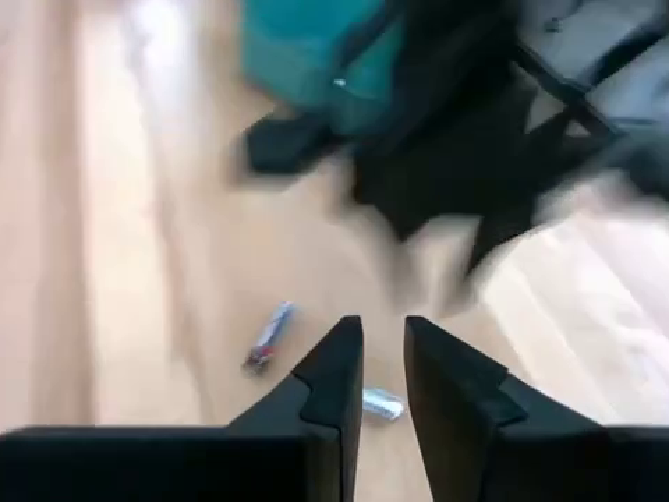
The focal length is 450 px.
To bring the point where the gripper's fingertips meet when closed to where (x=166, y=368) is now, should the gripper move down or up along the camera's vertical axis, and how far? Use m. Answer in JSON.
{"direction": "down", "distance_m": 0.038}

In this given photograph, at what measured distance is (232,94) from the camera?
15.09 inches

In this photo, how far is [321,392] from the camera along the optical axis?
2.65 inches

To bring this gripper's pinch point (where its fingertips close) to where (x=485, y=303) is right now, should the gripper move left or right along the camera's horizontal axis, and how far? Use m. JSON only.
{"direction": "right", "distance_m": 0.091}

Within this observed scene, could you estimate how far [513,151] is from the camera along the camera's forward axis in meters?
0.137

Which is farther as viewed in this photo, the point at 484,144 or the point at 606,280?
the point at 606,280

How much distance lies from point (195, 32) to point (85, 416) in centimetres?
36.7

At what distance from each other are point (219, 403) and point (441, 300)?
0.154 metres

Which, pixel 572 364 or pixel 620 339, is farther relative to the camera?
pixel 620 339

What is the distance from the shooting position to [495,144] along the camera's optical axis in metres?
0.132

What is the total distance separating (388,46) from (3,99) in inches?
11.21

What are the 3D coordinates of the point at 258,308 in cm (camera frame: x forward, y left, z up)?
(25.6, 4.3, -3.3)

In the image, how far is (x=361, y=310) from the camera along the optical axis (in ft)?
0.899

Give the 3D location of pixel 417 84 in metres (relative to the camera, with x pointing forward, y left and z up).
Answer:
(0.143, -0.026, 0.053)

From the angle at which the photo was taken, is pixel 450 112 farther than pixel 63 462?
Yes

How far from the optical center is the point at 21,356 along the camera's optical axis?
206mm

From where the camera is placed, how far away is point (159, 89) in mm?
360

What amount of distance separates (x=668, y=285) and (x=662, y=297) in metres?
0.022

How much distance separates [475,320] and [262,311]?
13.9 centimetres

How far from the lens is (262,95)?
0.394m

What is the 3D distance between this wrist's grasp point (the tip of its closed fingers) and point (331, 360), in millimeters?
33

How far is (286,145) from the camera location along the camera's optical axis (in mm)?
198

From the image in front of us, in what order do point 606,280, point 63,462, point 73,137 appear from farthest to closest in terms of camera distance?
point 606,280 → point 73,137 → point 63,462

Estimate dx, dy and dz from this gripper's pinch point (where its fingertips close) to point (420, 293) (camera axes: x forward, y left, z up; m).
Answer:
(0.187, -0.044, -0.009)

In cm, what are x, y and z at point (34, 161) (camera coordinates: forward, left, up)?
(28.1, 18.7, 5.6)

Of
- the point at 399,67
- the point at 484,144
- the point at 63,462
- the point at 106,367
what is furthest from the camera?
the point at 106,367

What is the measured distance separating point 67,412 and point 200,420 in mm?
56
